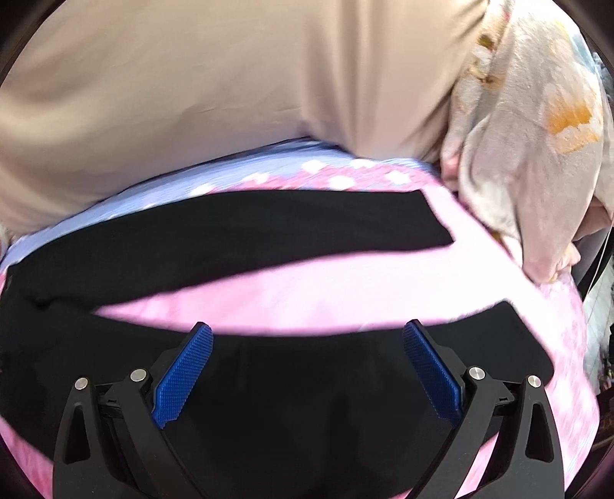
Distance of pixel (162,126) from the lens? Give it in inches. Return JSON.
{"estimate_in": 10.1}

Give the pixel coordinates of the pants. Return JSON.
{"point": [230, 230]}

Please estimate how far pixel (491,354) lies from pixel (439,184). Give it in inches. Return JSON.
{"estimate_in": 12.2}

